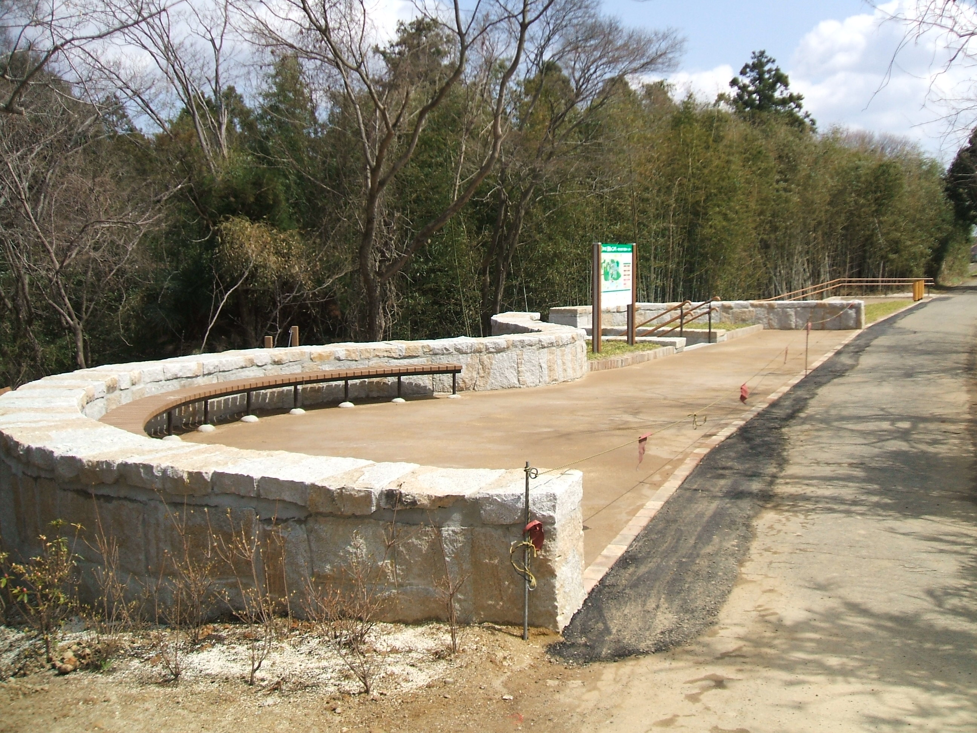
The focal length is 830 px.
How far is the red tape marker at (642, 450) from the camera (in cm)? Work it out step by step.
Edges: (649, 433), (639, 464)
Actual size across the line of sight ~ 24.2 cm
Apparent size = sqrt((649 - 639)**2 + (464 - 433)**2) = 33 px
Distance = focal length * actual size / apparent size = 830 * 24.2 / 33 = 608.7 cm
